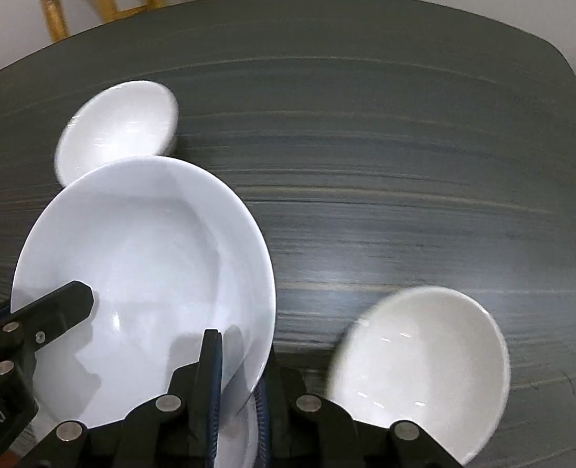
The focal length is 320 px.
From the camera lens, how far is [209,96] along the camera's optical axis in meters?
0.277

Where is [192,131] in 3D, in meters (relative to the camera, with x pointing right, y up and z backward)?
(-0.081, 0.091, -0.265)

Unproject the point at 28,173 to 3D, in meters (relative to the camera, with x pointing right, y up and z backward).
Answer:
(-0.286, 0.074, -0.272)

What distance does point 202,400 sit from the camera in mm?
73

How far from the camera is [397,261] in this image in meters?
0.222

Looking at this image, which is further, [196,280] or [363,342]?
[363,342]

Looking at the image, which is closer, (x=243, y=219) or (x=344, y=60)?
(x=243, y=219)

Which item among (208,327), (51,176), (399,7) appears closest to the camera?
(208,327)

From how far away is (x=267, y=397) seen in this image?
7.8 centimetres

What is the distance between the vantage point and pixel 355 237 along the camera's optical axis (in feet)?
0.750

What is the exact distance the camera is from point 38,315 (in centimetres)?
8.9

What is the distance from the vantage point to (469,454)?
0.127m

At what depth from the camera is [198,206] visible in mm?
111

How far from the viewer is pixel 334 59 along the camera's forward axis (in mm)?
284

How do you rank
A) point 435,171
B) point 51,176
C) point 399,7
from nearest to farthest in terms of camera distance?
point 435,171, point 51,176, point 399,7

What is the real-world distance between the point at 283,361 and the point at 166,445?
0.154 meters

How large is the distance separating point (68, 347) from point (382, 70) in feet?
1.070

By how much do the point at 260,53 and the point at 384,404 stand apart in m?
0.317

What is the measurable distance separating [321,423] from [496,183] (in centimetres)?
25.8

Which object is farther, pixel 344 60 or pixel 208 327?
pixel 344 60

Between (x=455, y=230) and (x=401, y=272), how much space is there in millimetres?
58

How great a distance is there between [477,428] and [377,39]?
348 millimetres

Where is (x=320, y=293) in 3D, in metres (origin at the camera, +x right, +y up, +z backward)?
(0.023, -0.040, -0.218)
